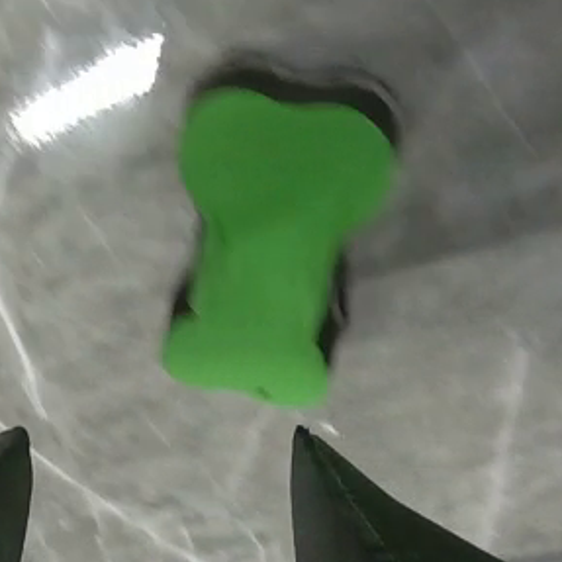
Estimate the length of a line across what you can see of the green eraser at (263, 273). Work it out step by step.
Real span ≈ 6.6 cm
Opposite edges: (240, 391), (303, 76)
Apparent span = √((303 - 240)² + (391 - 76)²) = 321 px
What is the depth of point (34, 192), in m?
0.169
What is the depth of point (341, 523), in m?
0.103
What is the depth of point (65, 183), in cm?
16.5
